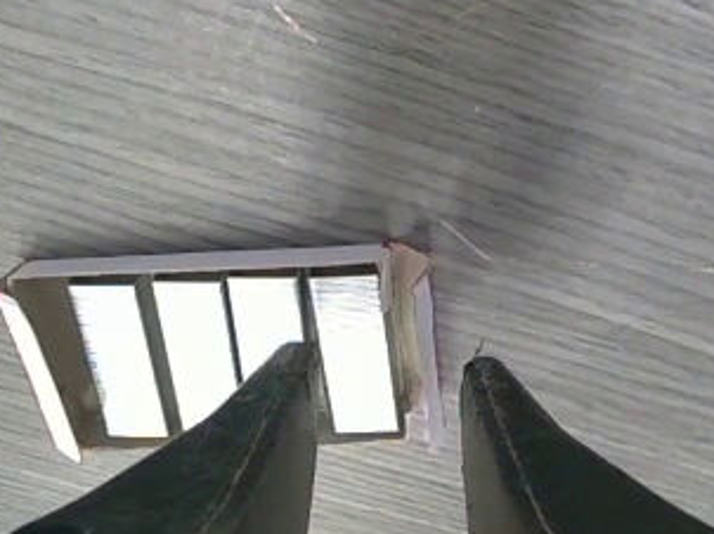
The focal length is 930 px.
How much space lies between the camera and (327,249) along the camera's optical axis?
6.44 inches

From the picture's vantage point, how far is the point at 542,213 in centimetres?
15.6

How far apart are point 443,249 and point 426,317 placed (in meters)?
0.014

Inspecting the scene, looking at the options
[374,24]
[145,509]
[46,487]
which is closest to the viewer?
[145,509]

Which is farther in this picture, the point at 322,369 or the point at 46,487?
the point at 46,487

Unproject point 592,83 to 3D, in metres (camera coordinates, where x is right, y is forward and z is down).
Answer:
(0.037, 0.143, -0.029)

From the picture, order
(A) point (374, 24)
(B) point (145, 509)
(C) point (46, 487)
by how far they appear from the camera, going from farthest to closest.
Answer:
(C) point (46, 487) → (A) point (374, 24) → (B) point (145, 509)

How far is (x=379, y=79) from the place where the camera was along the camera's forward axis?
0.146m

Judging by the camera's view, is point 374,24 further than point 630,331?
No

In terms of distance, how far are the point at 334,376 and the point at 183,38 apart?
0.066m

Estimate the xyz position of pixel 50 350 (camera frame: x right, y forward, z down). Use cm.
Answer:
(-5.6, 17.4, 1.5)

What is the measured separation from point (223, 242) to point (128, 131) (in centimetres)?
2.5

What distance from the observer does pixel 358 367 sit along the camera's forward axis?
0.171 m

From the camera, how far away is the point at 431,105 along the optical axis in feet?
0.483

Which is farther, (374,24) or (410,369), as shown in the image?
(410,369)

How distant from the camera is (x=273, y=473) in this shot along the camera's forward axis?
98mm

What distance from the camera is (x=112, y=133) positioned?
155 millimetres

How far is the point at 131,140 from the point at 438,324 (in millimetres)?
63

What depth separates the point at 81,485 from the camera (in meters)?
0.204

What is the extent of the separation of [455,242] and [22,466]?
4.29 inches

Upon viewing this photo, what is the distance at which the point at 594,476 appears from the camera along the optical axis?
91 millimetres

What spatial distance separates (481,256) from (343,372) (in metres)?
0.034

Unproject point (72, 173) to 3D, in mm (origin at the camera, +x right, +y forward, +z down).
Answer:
(-48, 160, -16)
